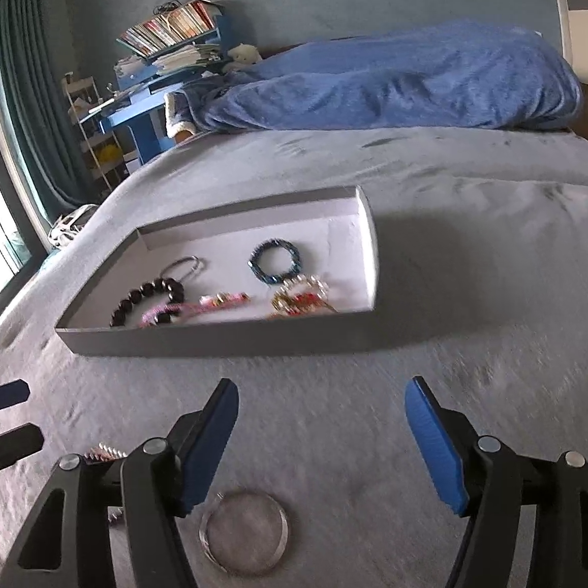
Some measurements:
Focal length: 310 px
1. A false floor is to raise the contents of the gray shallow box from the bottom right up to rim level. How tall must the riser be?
about 3.3 centimetres
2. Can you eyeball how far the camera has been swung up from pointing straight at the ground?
about 52 deg
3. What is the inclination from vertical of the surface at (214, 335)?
about 2 deg
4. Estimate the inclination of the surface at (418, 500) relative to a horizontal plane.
about 0 deg
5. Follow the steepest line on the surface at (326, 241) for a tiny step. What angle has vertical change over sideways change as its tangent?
about 2 deg
